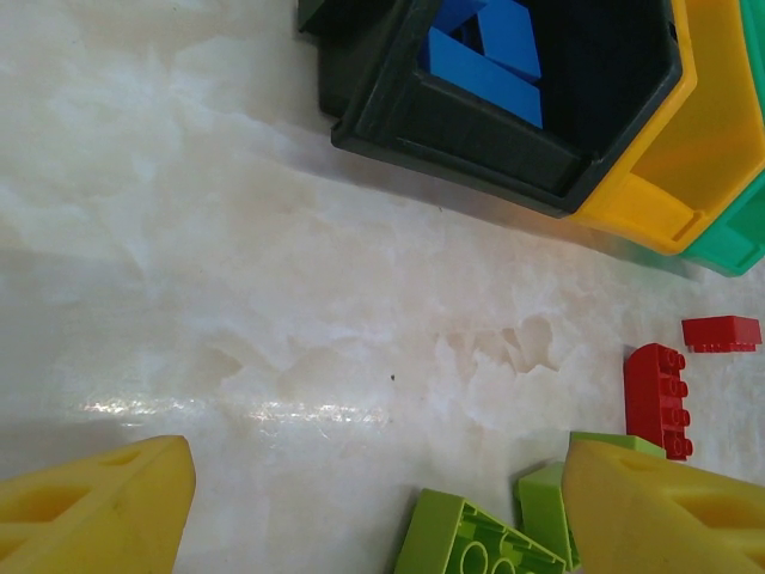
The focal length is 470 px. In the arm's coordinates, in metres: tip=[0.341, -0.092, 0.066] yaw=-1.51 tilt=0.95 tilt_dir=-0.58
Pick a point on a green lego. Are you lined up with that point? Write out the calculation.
Green lego: pixel (452, 537)
Going straight down, the gripper lands at: (258, 447)
Offset right in the image: about 0.054 m
Offset up in the image: about -0.026 m
Image right, in the arm's axes = (cos(yaw), sin(yaw)) = (cos(-1.51), sin(-1.51)) = (0.061, -0.998)
Image up, in the arm's axes = (-sin(yaw), cos(yaw)) = (0.998, 0.061)
Move = offset right * image right + offset up * image up = 0.054 * (0.061, -0.998) + (-0.026) * (0.998, 0.061) = (-0.023, -0.055) m
Goal = tip + move = (0.341, -0.092) + (-0.023, -0.055) = (0.318, -0.147) m
Distance to move = sqrt((-0.023)^2 + (-0.055)^2) = 0.060 m
Lined up (within 0.02 m)? 0.060 >= 0.02, so no
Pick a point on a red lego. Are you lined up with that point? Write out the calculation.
Red lego: pixel (654, 389)
Going straight down, the gripper lands at: (258, 447)
Offset right in the image: about 0.226 m
Offset up in the image: about 0.024 m
Image right, in the arm's axes = (cos(yaw), sin(yaw)) = (cos(-1.51), sin(-1.51)) = (0.061, -0.998)
Image up, in the arm's axes = (-sin(yaw), cos(yaw)) = (0.998, 0.061)
Move = offset right * image right + offset up * image up = 0.226 * (0.061, -0.998) + 0.024 * (0.998, 0.061) = (0.038, -0.224) m
Goal = tip + move = (0.341, -0.092) + (0.038, -0.224) = (0.379, -0.316) m
Distance to move = sqrt(0.038^2 + (-0.224)^2) = 0.227 m
Lined up (within 0.02 m)? 0.227 >= 0.02, so no
